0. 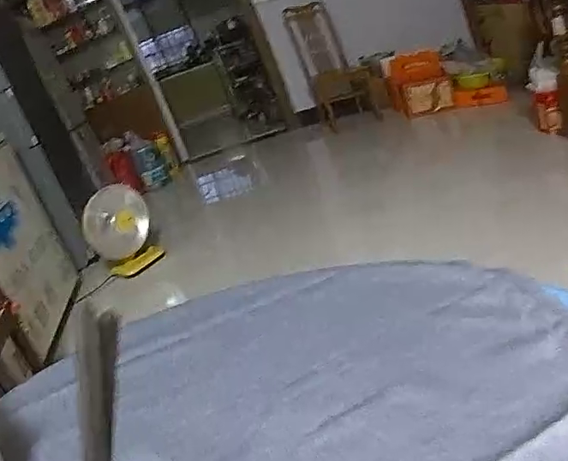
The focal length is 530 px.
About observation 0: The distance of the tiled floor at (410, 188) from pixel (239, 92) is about 266 centimeters.
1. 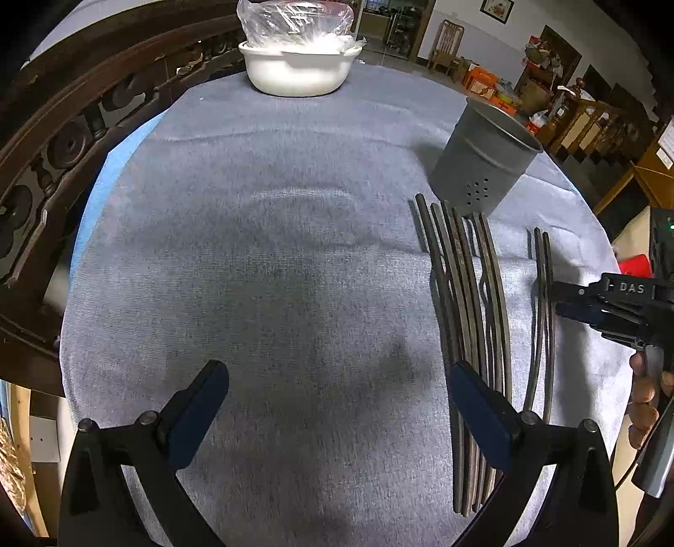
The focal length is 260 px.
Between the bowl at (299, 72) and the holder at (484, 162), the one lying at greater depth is the bowl.
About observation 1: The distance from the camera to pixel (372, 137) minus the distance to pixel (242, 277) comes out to 9 centimeters.
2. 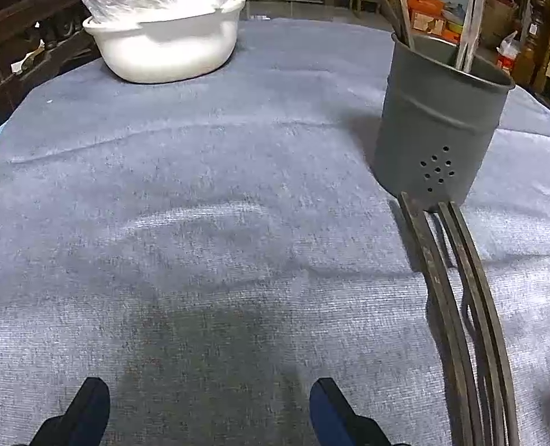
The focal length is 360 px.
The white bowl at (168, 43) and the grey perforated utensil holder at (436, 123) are 27 centimeters apart.
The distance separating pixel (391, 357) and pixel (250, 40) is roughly 47 centimeters.
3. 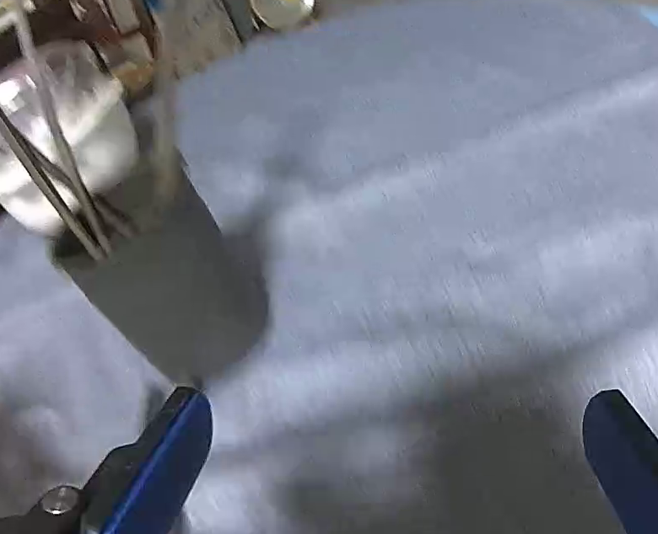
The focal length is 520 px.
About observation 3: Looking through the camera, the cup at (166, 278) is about 23 centimeters away.
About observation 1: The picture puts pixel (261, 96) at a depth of 29 centimeters.
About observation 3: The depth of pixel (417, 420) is 22 centimeters.
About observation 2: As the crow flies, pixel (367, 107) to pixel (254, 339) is 27 centimeters.
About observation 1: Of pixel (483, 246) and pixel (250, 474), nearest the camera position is pixel (250, 474).
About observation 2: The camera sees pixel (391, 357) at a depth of 16 centimeters.
